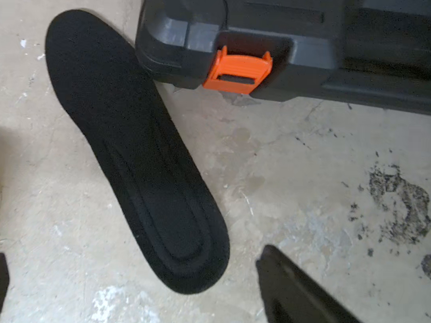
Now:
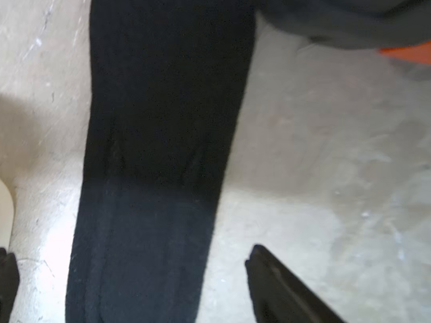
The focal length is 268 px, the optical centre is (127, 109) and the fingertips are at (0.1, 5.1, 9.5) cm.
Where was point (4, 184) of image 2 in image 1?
out of view
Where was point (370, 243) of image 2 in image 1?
[231, 205]
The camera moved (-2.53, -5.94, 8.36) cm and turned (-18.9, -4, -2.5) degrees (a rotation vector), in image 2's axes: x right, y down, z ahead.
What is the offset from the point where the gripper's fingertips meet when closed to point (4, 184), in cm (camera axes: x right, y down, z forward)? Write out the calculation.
Match in image 1: out of view, so can't triangulate
Depth by eye ≈ 14.5 cm
Right of the camera ≈ -6.6 cm
Down from the camera ≈ 3.8 cm
From the fingertips = (right, down, depth) - fingertips = (-6.6, 3.8, 14.5) - (0.1, 5.1, 9.5) = (-6.7, -1.3, 5.0) cm
Is that point where the fingertips would close? no
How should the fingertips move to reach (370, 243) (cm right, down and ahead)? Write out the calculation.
Match in image 1: (231, 205)
Lens distortion: small
Corrected for the turn = (231, 205) rotated by (18.9, 4, 2.5) degrees = (244, 119)
Shift in x = 244 - 370 = -126 px
Pixels from centre = 244 - 127 = 117 px
Depth = (focal length · move right - pixels from centre · move ahead) / shift = (268 · (-2.53) - 117 · 8.36) / (-126) = (-678.04 - 978.12) / (-126) = -1656.16 / (-126) = 13.1 cm
Right of the camera ≈ 11.9 cm
Down from the camera ≈ 6.2 cm
From the fingertips = (right, down, depth) - fingertips = (11.9, 6.2, 13.1) - (0.1, 5.1, 9.5) = (11.8, 1.1, 3.6) cm
Is that point where the fingertips would close? no
